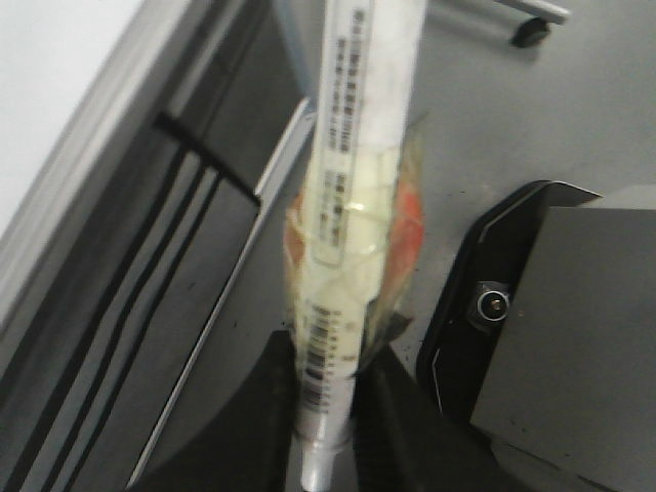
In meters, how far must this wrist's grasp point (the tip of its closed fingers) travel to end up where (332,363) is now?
0.022

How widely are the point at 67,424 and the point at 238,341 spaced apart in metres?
0.638

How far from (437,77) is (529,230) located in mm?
397

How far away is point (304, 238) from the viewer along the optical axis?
0.295ft

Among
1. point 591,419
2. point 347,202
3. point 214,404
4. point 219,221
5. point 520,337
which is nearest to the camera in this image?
point 347,202

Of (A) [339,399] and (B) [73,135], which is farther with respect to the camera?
(B) [73,135]

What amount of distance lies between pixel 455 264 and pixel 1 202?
34.16 inches

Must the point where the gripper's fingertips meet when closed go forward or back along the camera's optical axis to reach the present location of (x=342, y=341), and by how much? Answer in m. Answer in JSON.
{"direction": "back", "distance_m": 0.023}

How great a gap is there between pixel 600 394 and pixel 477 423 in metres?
0.242

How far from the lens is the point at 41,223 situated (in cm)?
22.5

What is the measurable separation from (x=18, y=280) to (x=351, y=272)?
19.7 cm

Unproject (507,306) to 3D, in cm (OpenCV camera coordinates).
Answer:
(28.8, 13.1, 81.5)

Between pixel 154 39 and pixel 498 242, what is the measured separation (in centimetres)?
76.3

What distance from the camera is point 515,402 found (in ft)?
2.260

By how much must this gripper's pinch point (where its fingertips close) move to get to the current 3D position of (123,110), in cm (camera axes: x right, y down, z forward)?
(-9.5, -8.7, 12.2)

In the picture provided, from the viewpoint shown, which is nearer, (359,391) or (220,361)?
(359,391)

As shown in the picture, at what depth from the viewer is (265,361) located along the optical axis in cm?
9.6

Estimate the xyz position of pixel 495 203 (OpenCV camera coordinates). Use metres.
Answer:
(0.336, -0.044, 1.019)

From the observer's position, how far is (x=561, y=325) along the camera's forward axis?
2.191 ft

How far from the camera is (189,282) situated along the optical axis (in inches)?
19.11

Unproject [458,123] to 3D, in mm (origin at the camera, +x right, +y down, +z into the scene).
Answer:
(271, -212, 1054)

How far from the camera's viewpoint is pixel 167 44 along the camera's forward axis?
0.819ft

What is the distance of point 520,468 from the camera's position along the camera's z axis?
73.7 cm

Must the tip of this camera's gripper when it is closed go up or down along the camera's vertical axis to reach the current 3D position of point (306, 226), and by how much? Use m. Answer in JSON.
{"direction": "up", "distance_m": 0.033}

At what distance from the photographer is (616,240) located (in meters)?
0.639

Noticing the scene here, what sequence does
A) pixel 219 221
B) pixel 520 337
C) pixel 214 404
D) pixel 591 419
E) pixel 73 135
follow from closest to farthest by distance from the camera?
pixel 73 135 < pixel 219 221 < pixel 591 419 < pixel 520 337 < pixel 214 404

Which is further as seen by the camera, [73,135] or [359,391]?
[73,135]
